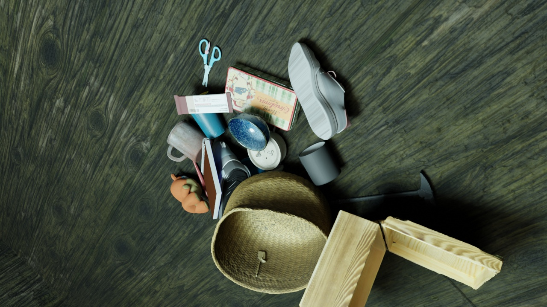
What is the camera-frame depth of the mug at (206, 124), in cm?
111.4
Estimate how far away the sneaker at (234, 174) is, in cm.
118.0
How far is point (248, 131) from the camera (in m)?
0.971
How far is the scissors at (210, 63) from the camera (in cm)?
106.9
